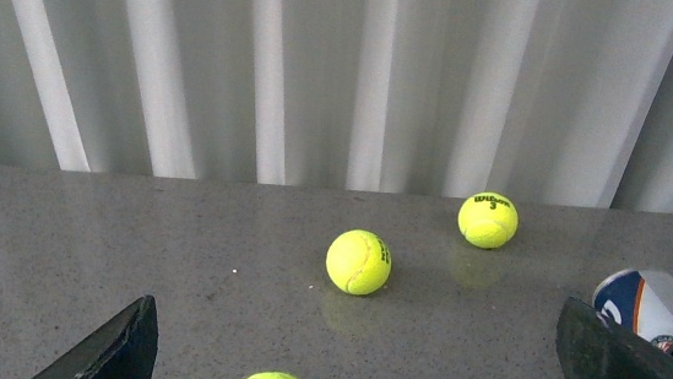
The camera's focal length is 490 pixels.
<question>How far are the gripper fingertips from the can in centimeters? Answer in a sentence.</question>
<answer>That's about 36.1 cm.</answer>
